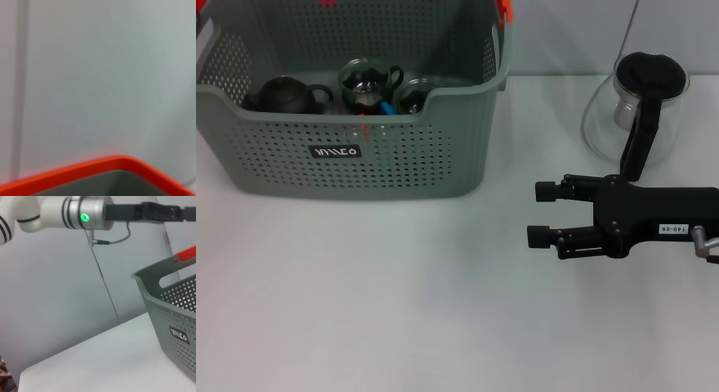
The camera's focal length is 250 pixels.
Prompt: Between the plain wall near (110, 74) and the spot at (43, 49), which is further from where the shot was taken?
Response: plain wall near (110, 74)

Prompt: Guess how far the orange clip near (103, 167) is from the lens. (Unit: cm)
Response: 40.3

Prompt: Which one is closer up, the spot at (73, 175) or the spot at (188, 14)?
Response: spot at (73, 175)

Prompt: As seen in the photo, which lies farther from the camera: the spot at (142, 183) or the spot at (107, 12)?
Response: spot at (142, 183)

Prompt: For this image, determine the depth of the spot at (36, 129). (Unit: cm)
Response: 31.7

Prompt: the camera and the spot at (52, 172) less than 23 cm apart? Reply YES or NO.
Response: NO

